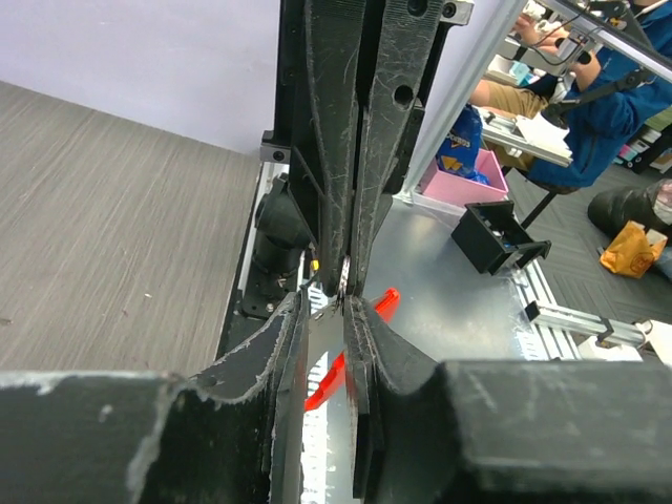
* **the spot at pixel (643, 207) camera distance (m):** 2.75
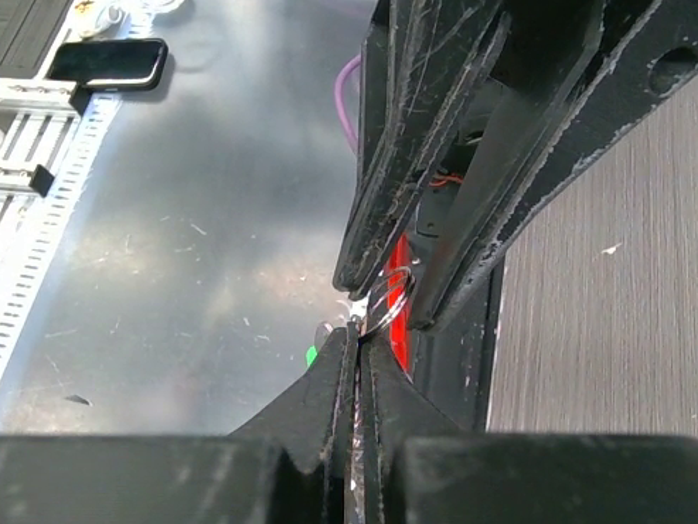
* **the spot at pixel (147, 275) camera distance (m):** 0.58
